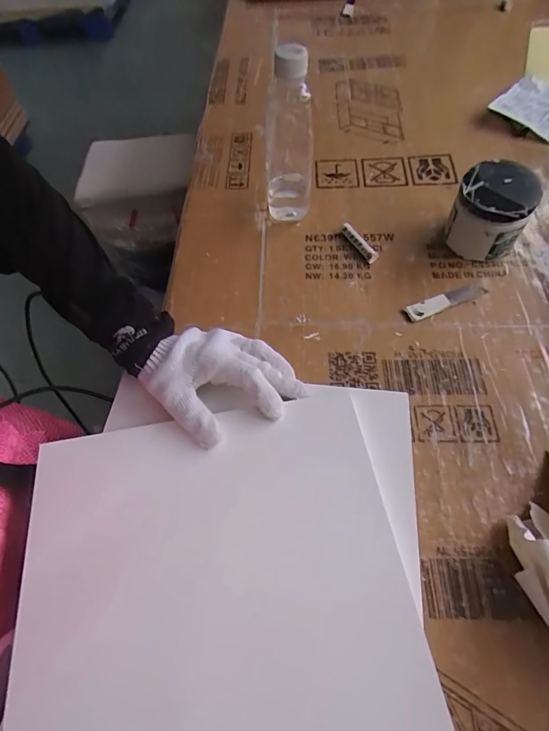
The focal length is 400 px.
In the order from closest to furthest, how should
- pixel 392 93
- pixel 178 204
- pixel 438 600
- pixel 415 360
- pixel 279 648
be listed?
pixel 438 600
pixel 279 648
pixel 415 360
pixel 392 93
pixel 178 204

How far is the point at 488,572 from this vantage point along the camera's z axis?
1.055ft

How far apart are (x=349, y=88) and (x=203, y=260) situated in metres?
0.37

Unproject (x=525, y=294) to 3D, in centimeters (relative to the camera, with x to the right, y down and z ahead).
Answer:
(27.9, -7.9, 44.5)

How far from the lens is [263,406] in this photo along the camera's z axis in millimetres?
359

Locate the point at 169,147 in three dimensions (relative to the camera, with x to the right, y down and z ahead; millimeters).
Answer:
(-234, -486, 892)

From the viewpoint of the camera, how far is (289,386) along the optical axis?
380 mm

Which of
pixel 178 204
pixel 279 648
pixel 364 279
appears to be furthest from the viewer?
pixel 178 204

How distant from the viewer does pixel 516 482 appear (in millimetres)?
356

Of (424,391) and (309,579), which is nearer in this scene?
(309,579)

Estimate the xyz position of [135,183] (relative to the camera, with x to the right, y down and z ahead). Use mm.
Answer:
(-315, -412, 906)

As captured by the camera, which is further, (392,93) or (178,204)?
(178,204)

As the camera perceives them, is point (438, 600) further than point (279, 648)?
No

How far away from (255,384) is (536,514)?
25.9 cm

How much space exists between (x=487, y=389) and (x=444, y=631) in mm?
217

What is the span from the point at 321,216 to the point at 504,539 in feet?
1.33

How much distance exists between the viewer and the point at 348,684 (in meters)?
0.32

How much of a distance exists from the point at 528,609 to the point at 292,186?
484mm

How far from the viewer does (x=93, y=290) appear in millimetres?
353

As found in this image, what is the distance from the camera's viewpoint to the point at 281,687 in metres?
0.34

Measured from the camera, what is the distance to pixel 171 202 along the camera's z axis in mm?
881

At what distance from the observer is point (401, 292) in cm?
46.0

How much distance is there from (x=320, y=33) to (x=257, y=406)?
655mm
